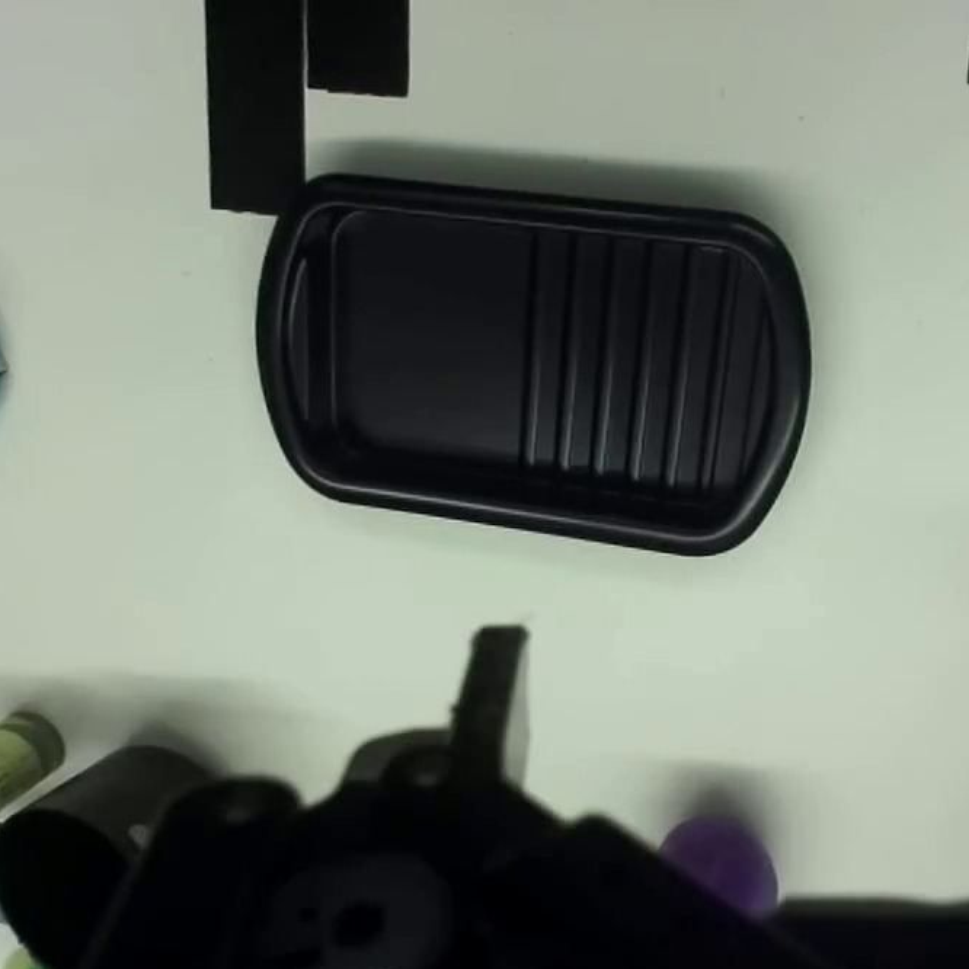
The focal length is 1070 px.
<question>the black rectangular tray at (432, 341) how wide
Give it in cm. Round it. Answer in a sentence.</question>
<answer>In reality, the black rectangular tray at (432, 341) is 15 centimetres wide.</answer>
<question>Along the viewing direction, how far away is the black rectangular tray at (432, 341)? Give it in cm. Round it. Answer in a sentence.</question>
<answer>Relative to the camera, the black rectangular tray at (432, 341) sits at a depth of 51 centimetres.</answer>
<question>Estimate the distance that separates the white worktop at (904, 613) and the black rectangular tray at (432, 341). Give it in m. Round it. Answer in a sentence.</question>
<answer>A straight line from the white worktop at (904, 613) to the black rectangular tray at (432, 341) would be 0.26 metres long.</answer>
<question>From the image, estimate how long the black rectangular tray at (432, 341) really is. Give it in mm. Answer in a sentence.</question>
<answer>A ruler laid along the black rectangular tray at (432, 341) would read about 258 millimetres.</answer>
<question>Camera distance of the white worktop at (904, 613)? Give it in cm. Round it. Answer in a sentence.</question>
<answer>Along the camera's viewing axis, the white worktop at (904, 613) is 50 centimetres out.</answer>
